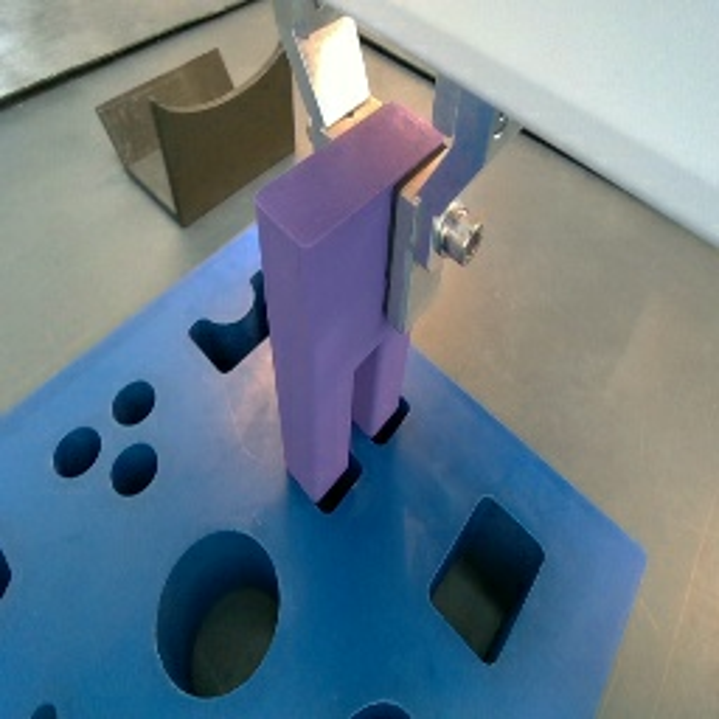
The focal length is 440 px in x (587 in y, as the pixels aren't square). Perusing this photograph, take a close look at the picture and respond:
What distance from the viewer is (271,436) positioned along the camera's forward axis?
0.191 meters

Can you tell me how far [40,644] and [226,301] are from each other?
0.432 ft

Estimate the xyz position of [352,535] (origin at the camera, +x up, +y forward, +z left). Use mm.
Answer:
(-50, 171, -1)

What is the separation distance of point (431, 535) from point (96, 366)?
0.163 m

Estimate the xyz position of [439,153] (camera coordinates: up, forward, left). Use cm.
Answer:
(4.5, 12.6, -2.5)

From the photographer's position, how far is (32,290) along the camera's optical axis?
30.0cm

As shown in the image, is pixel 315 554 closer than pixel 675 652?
Yes

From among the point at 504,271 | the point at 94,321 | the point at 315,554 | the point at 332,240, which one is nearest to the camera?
the point at 332,240

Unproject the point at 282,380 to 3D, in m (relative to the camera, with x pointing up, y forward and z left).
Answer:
(-0.004, 0.147, 0.023)

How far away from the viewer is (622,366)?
28.2 centimetres

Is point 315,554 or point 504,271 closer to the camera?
point 315,554

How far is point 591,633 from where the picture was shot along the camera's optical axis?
15.5 centimetres

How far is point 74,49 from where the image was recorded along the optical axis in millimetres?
439

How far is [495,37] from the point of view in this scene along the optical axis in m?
0.067

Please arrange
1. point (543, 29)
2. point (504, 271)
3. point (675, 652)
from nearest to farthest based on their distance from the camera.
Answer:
point (543, 29) → point (675, 652) → point (504, 271)

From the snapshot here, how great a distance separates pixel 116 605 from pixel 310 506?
0.241ft

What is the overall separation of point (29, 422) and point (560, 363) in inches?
11.44

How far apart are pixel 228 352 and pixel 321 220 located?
14.0 centimetres

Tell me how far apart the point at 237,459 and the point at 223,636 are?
0.206ft

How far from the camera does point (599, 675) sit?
149mm

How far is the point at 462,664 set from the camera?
150mm

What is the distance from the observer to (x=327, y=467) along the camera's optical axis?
168 millimetres
